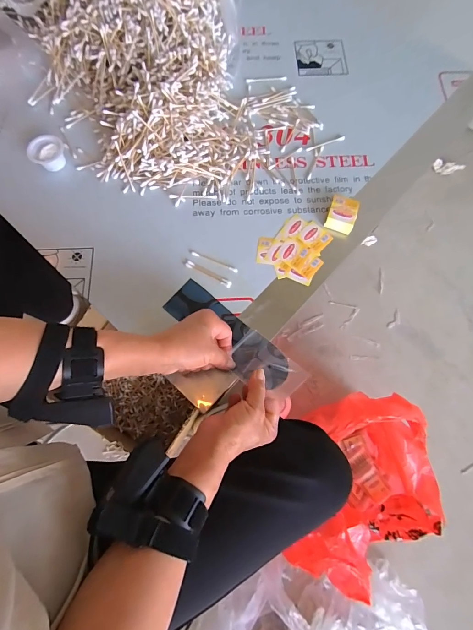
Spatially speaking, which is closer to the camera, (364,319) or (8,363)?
(8,363)

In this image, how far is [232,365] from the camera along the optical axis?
0.411m

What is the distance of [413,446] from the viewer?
636 mm

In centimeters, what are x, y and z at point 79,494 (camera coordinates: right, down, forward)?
(-15.6, 17.8, 31.5)

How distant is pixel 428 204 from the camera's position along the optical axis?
101.3 centimetres

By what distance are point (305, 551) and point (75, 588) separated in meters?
0.422

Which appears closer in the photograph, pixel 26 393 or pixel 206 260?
pixel 26 393

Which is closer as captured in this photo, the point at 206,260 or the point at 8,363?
the point at 8,363

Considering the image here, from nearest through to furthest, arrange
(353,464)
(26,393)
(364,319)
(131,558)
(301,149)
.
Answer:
1. (131,558)
2. (26,393)
3. (301,149)
4. (353,464)
5. (364,319)

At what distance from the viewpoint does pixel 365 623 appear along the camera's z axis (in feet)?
1.882

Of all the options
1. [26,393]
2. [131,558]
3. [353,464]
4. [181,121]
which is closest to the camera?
[131,558]

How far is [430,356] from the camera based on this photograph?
2.916 feet

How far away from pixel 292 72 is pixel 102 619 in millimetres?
781

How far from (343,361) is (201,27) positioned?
0.795m

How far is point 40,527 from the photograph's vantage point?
0.264 meters

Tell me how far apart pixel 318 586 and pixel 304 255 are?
2.233 ft

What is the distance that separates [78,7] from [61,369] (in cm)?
55.8

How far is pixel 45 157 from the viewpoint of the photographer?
0.496m

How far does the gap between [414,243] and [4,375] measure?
1.091 meters

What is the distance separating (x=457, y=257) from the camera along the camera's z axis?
0.988m

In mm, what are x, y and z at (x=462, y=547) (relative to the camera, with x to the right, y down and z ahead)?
(567, 583, 798)

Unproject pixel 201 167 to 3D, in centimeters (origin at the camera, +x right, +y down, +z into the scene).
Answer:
(-5.4, -22.9, 49.5)

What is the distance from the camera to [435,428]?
0.851m
